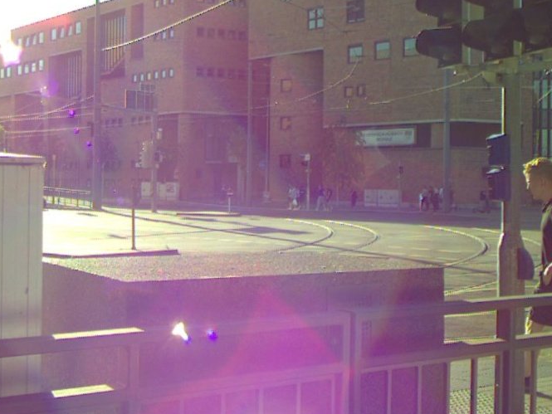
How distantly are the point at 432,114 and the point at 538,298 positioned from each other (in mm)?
61555

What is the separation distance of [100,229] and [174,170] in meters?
52.9

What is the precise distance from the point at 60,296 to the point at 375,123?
61.0 meters

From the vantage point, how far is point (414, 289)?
12.6 metres

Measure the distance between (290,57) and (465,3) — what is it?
70314mm

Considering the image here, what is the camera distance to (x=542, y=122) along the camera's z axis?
7054cm

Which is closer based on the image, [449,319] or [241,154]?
[449,319]

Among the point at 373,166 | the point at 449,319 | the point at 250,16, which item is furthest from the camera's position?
the point at 250,16

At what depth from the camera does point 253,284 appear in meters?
12.3

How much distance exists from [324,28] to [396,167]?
44.0 feet

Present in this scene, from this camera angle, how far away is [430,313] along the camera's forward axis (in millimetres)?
10122

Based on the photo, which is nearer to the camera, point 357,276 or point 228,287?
point 228,287

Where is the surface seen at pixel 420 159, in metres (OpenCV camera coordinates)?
(10.83, -3.62, 67.32)

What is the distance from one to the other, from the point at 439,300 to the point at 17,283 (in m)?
5.87

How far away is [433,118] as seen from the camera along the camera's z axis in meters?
66.8

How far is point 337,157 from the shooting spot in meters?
64.2

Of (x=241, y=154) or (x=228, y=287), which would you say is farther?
(x=241, y=154)

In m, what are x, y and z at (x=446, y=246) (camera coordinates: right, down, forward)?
(3.81, 0.87, 20.21)

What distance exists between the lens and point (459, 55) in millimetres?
5528

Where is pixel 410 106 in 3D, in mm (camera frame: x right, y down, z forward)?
(10212, -7627, 67650)

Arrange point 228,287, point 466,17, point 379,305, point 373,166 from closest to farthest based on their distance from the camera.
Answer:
point 466,17
point 379,305
point 228,287
point 373,166

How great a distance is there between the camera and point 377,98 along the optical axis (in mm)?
69515

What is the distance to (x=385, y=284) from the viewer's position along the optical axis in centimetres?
1275
